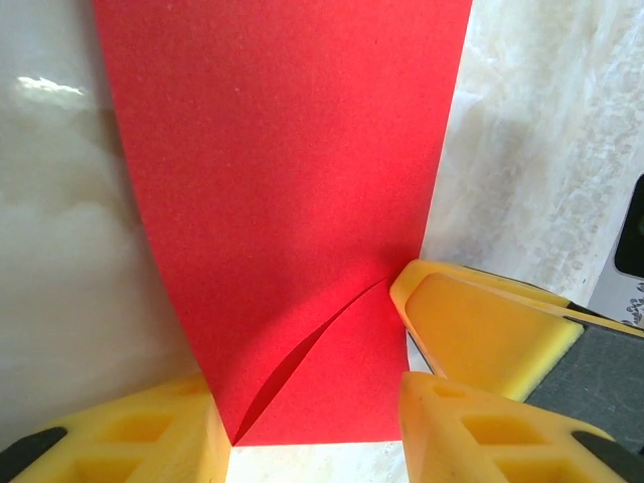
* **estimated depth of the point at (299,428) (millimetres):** 127
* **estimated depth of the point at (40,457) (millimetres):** 57
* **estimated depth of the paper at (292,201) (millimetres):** 93
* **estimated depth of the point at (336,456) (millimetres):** 159
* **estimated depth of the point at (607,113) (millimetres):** 266
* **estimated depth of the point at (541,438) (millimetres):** 63
